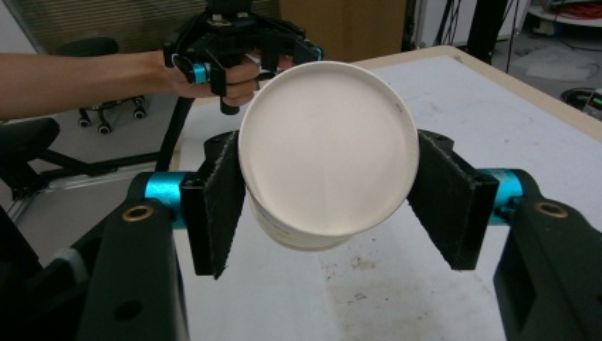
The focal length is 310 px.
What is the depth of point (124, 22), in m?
2.35
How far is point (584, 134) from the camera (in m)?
0.38
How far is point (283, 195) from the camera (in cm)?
9.4
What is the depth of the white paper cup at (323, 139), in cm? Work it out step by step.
Physical size ≈ 5.6 cm
Opposite edges: (299, 65), (355, 234)
Apparent size = √((355 − 299)² + (234 − 65)²) = 178 px
Distance = focal length × physical size / apparent size = 310 × 5.6 / 178 = 9.8 cm
